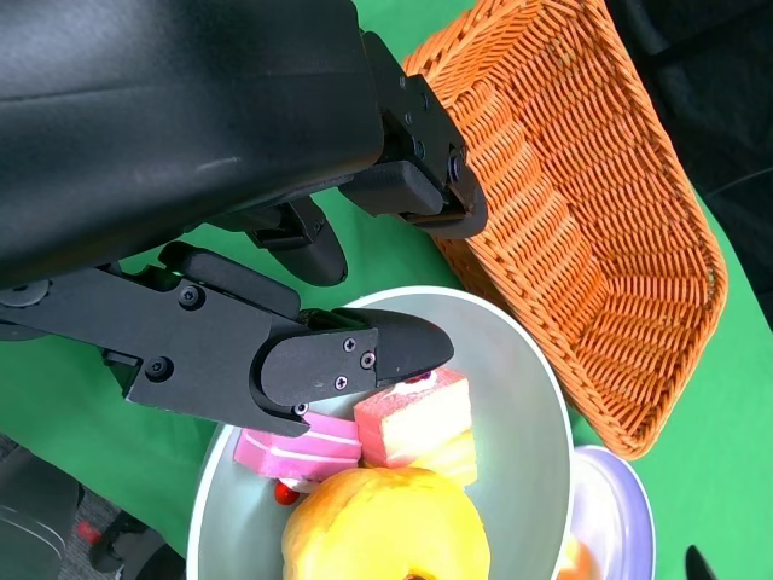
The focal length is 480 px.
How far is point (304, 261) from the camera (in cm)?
17.5
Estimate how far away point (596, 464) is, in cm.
38.4
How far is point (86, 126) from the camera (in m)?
0.059
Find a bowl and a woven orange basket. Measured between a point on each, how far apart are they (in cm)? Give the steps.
Bowl: pixel (522, 489), depth ≈ 25.0 cm
Woven orange basket: pixel (597, 248), depth ≈ 39.7 cm
Difference across the image ≈ 17.4 cm
Depth difference = 39.7 - 25.0 = 14.7 cm
Straight-line distance = sqrt(difference across the image^2 + depth difference^2) = sqrt(17.4^2 + 14.7^2) = 22.8 cm
